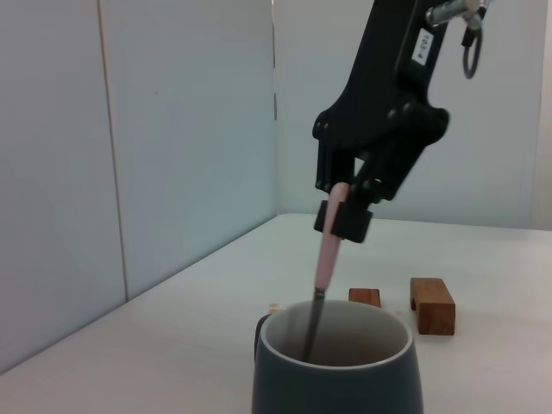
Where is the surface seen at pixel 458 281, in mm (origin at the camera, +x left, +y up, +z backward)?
(-203, -78, -572)

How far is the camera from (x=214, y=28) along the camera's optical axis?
2.280ft

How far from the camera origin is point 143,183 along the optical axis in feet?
1.899

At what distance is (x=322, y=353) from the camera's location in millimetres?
307

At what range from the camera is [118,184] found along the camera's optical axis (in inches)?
21.37

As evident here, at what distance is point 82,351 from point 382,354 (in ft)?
0.938

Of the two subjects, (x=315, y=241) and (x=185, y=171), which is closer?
(x=185, y=171)

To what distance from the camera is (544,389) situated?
0.369m

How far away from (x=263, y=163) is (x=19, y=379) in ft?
1.728

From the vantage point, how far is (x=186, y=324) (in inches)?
19.75

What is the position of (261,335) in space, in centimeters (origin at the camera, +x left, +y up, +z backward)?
(0.4, -6.7, -27.8)

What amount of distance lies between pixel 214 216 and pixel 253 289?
0.173 metres

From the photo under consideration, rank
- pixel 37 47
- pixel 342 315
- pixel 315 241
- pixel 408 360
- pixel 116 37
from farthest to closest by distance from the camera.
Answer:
1. pixel 315 241
2. pixel 116 37
3. pixel 37 47
4. pixel 342 315
5. pixel 408 360

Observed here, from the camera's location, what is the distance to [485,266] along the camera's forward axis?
0.616 m

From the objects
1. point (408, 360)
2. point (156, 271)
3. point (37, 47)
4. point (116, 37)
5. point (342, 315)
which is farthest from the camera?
point (156, 271)

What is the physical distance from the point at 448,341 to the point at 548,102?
89.3 cm

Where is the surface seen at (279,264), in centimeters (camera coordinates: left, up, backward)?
(-1.2, -7.0, -66.1)

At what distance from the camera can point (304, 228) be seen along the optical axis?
2.692ft

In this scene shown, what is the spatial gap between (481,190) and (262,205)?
34.2 centimetres

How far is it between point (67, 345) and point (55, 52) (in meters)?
0.258

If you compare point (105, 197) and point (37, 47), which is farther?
point (105, 197)

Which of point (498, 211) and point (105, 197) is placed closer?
point (105, 197)

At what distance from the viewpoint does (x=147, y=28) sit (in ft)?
1.864
